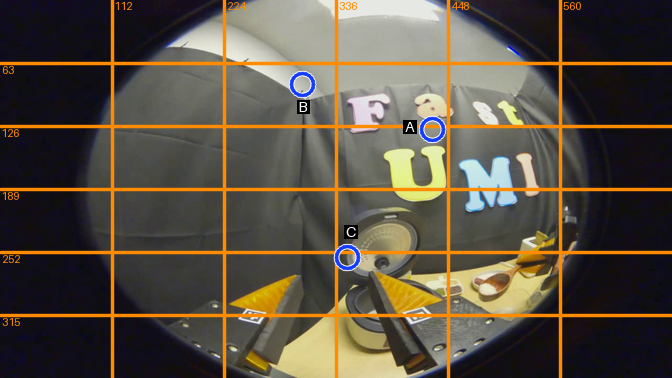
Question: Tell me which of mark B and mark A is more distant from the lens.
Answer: mark B

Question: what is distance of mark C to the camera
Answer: 15.0 in

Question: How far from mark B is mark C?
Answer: 114.9 in

